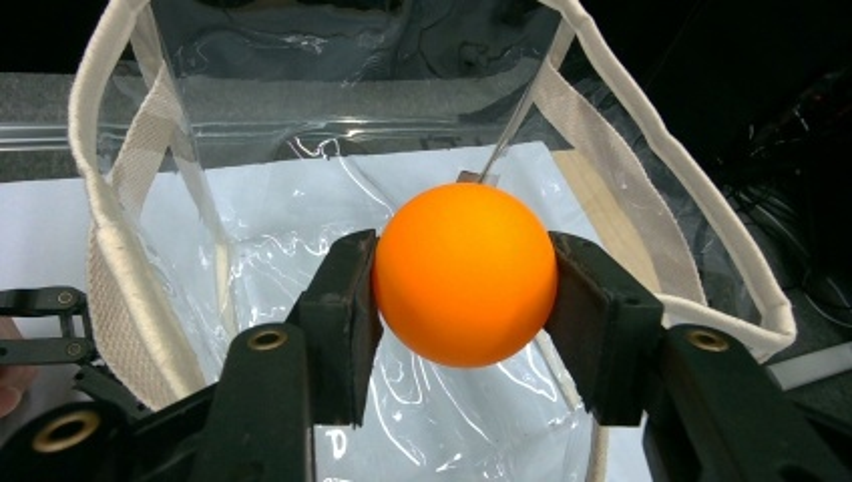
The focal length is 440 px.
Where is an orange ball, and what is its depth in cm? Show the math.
Pixel: (465, 256)
Edge pixels: (400, 209), (530, 339)
Span in pixels = sqrt((530 - 400)**2 + (339 - 209)**2) = 184 px
Actual span ~ 3.8 cm
Depth = focal length * actual span / span in pixels = 440 * 3.8 / 184 = 9.1 cm
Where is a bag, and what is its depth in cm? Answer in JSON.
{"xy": [294, 111], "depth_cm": 29.5}
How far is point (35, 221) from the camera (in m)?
0.310
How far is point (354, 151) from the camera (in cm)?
36.0
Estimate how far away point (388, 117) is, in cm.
33.3
